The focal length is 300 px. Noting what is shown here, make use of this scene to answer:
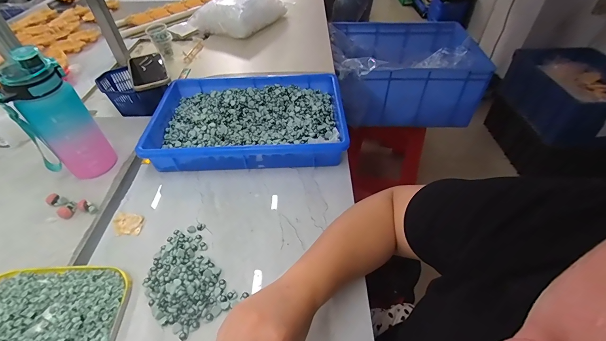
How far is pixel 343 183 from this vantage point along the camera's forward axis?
532mm

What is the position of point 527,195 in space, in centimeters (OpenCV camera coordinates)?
(18.3, 2.0, 24.2)

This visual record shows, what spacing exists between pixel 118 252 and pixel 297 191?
0.947ft

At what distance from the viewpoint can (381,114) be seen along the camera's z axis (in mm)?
1076

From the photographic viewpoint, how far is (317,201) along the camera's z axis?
50.0 cm

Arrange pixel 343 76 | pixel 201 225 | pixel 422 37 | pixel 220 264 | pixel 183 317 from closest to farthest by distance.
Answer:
pixel 183 317
pixel 220 264
pixel 201 225
pixel 343 76
pixel 422 37

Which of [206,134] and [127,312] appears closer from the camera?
[127,312]

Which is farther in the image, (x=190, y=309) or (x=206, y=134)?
(x=206, y=134)

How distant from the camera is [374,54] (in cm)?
130.0

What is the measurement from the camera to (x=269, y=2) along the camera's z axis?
1.050m

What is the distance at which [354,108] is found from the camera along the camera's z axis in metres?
1.035

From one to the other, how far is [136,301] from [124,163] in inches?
11.79

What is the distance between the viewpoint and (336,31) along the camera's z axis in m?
1.184

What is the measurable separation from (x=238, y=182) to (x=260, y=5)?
763 millimetres

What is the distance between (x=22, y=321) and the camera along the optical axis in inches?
14.50

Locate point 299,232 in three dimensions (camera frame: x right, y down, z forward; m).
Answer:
(-0.006, 0.096, 0.462)

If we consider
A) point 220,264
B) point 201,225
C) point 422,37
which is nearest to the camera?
point 220,264

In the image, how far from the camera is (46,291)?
15.57 inches

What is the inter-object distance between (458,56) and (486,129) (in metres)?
0.966

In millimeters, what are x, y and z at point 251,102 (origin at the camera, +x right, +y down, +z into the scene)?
(-112, -149, 650)

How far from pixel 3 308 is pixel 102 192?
0.207 m

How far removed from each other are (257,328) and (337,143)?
0.329m

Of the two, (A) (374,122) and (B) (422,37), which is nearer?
(A) (374,122)
